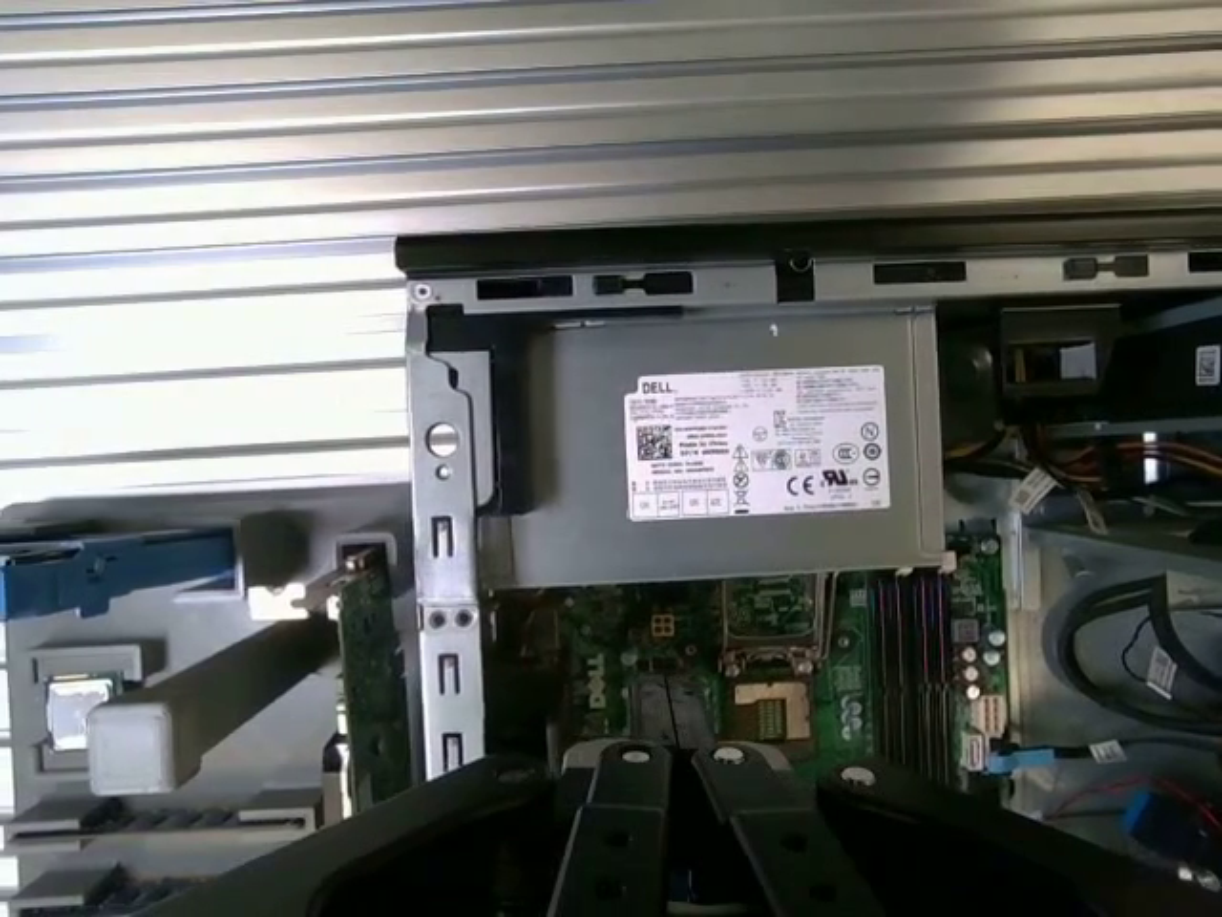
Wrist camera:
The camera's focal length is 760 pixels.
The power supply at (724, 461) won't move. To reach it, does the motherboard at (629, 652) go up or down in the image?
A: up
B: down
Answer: A
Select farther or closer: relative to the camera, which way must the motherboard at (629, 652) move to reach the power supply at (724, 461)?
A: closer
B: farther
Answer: A
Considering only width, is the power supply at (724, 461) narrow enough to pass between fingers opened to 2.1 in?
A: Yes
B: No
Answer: B
